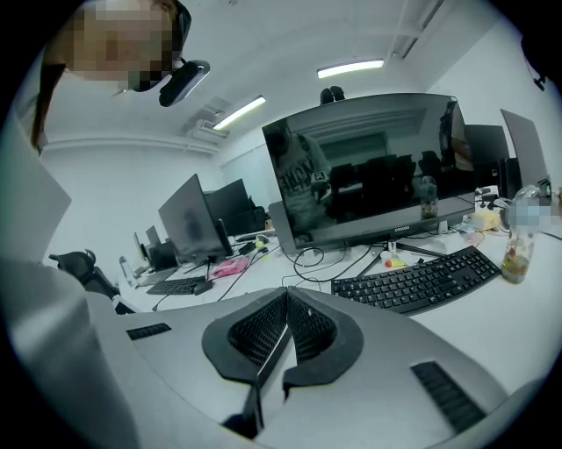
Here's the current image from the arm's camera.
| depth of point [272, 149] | 32 cm |
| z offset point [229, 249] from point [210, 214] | 8 cm |
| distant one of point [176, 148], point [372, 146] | Point [176, 148] |
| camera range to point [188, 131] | 238 cm |
